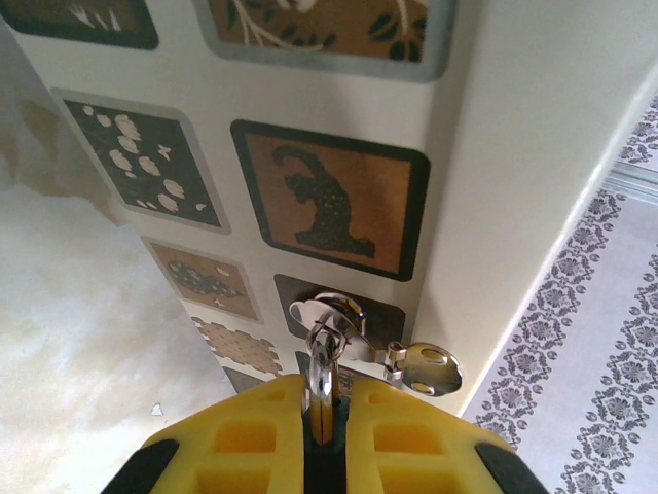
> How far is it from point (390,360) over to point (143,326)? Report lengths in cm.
12 centimeters
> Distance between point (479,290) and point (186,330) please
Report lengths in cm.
15 centimeters
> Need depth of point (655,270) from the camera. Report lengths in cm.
64 centimeters
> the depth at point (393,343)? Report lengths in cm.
8 centimeters
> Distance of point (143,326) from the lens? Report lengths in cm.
16 centimeters
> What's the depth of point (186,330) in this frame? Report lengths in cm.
19 centimeters
